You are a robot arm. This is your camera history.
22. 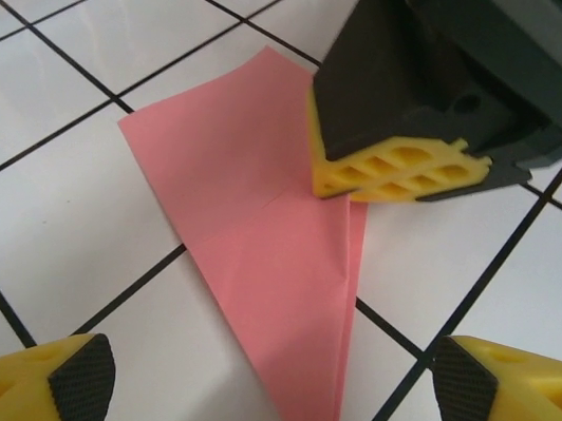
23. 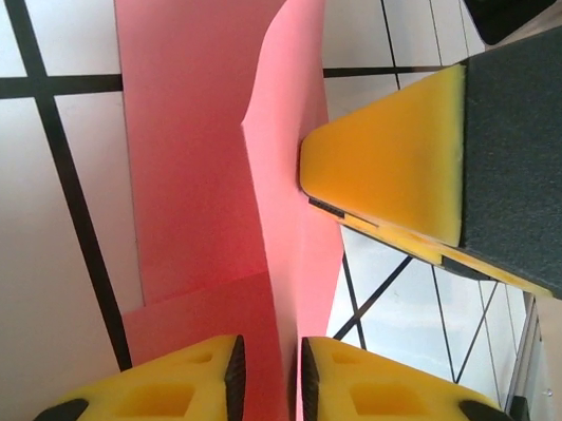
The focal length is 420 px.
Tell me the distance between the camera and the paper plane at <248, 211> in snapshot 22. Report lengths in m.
0.189 metres from the camera.

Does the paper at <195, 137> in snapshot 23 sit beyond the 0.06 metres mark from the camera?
yes

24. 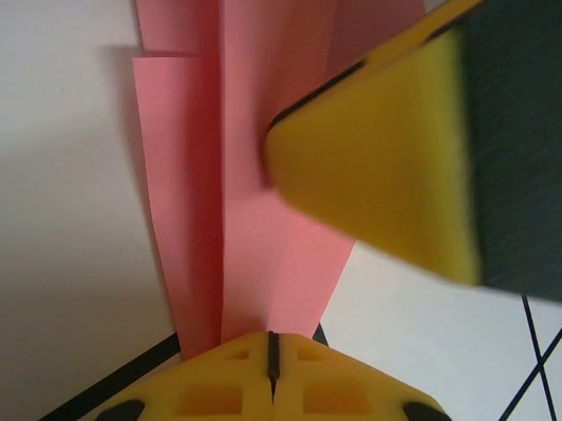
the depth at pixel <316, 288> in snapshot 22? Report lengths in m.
It's about 0.170 metres away.

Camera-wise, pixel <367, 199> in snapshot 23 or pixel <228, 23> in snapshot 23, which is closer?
Going with pixel <367, 199> in snapshot 23.

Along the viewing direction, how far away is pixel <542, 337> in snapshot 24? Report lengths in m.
0.182 metres from the camera.

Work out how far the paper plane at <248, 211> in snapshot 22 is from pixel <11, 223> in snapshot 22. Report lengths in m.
Best guess: 0.108 metres.

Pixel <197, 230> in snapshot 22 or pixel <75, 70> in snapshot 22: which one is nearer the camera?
Pixel <197, 230> in snapshot 22, it seems.

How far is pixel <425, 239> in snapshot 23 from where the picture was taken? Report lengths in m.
Around 0.087 metres.

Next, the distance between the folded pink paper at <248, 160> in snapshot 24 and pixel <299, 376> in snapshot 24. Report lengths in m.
0.042 metres

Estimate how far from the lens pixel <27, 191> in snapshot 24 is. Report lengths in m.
Roughly 0.069 metres from the viewpoint.

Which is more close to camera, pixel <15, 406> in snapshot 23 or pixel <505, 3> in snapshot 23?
pixel <15, 406> in snapshot 23

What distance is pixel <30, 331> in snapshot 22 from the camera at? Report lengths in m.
The camera is 0.158 metres from pixel <30, 331> in snapshot 22.

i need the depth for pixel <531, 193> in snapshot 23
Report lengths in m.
It's about 0.078 metres away.

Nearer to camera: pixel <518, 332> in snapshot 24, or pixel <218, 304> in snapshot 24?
Pretty sure it's pixel <218, 304> in snapshot 24.

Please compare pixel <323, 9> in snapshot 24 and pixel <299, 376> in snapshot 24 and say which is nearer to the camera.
Looks like pixel <299, 376> in snapshot 24.

